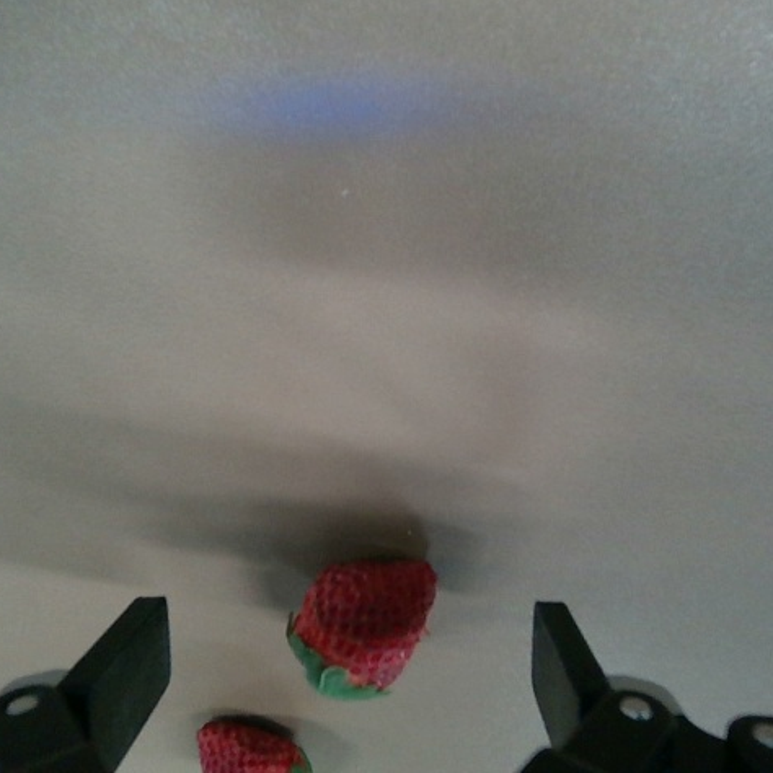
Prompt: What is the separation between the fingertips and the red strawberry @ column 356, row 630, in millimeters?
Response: Straight-line range from the fingertips to the red strawberry @ column 356, row 630: 14 mm.

